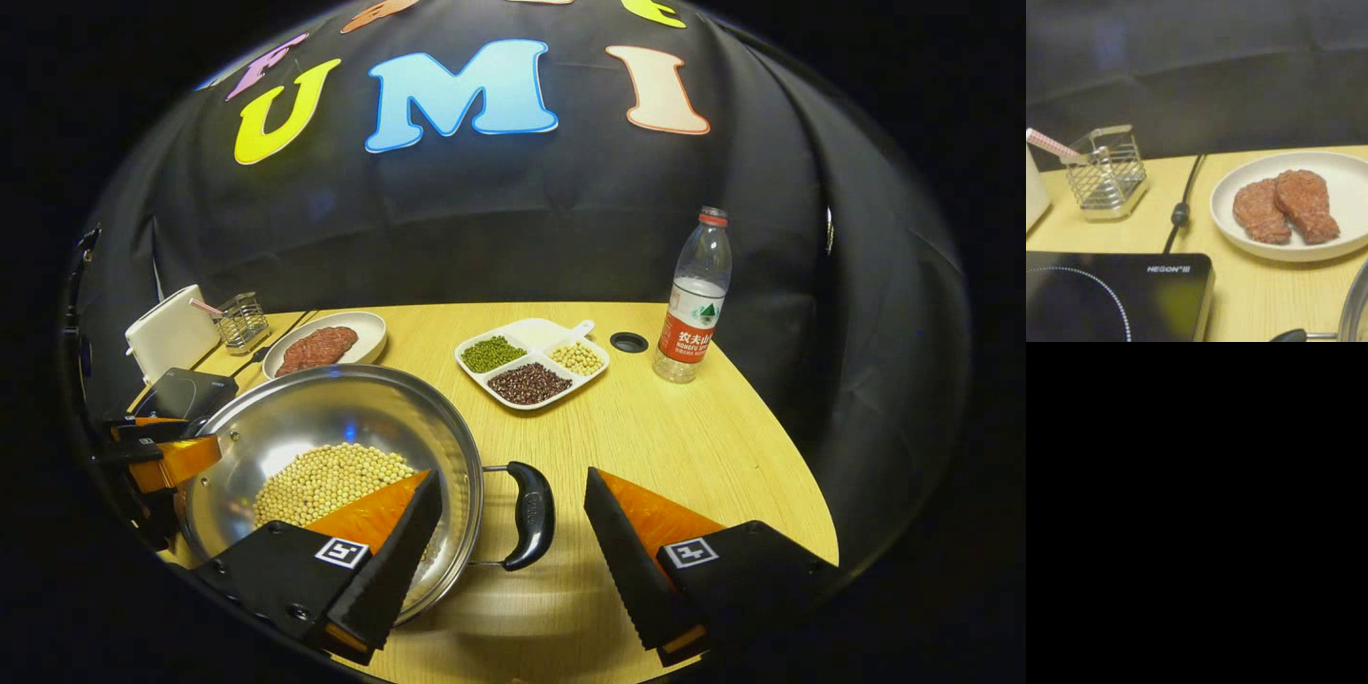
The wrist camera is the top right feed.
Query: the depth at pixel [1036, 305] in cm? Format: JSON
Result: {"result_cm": 23.7}
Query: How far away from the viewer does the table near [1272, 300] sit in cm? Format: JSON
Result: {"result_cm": 26.1}
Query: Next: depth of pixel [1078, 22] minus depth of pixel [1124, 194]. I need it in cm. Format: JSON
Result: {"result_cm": 10.0}
